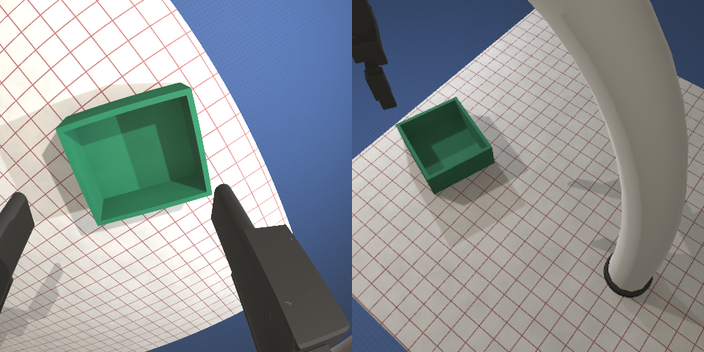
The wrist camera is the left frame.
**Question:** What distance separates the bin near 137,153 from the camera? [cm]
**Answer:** It's about 37.9 cm away.

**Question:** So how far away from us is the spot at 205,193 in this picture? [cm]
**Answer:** 36.0 cm, roughly.

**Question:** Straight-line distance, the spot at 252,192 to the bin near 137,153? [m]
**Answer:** Somewhere around 0.215 m.

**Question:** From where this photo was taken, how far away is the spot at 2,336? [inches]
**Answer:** 22.1 in, roughly.

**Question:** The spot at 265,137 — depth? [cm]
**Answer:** It's 111.4 cm away.

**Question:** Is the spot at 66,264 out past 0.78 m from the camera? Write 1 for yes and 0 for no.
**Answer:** 0

